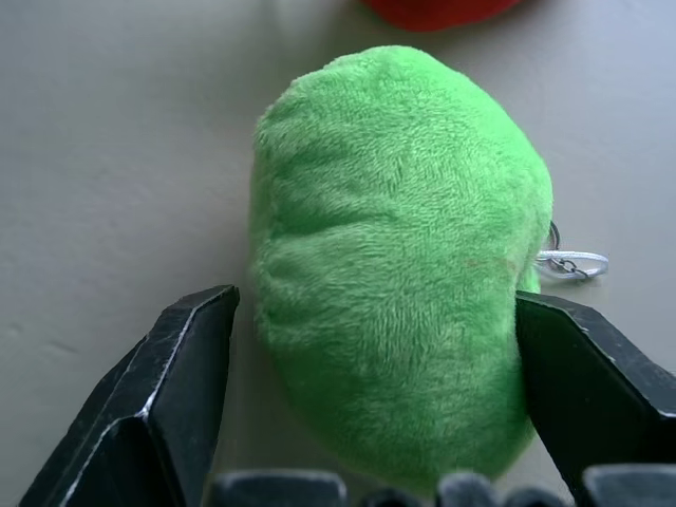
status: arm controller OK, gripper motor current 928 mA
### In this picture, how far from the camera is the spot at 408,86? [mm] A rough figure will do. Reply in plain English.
I'd estimate 88 mm.

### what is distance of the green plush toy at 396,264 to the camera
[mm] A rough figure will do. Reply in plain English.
The camera is 74 mm from the green plush toy at 396,264.

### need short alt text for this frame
A fuzzy green plush sits between two black gripper jaws on a grey surface.

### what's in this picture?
A wrist camera view of a soft green plush item with a small metal ring and white loop at its side, between dark gripper fingers on a plain grey surface, with part of something red at the top edge.

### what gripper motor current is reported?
928 mA

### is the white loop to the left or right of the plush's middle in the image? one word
Right

